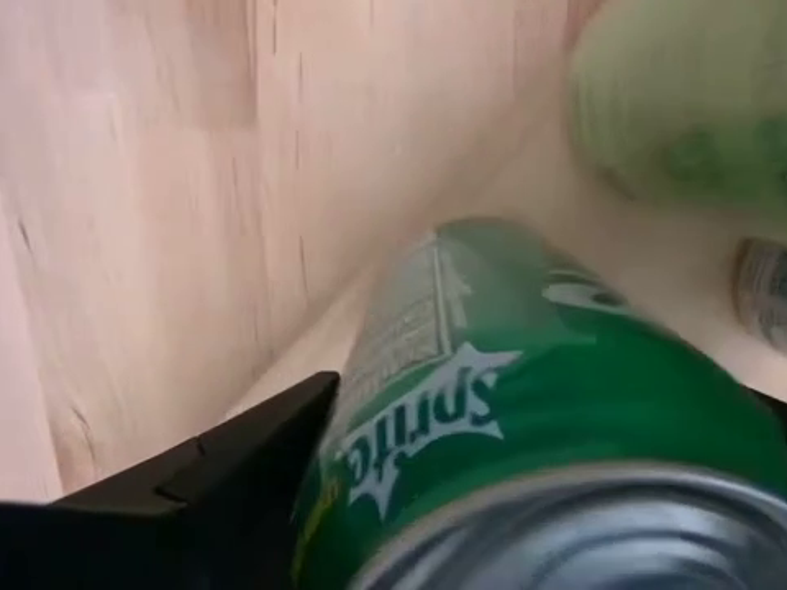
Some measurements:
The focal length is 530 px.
Robot, is the shelf board at (666, 261) under 0.1 m from your finger tips?
Yep.
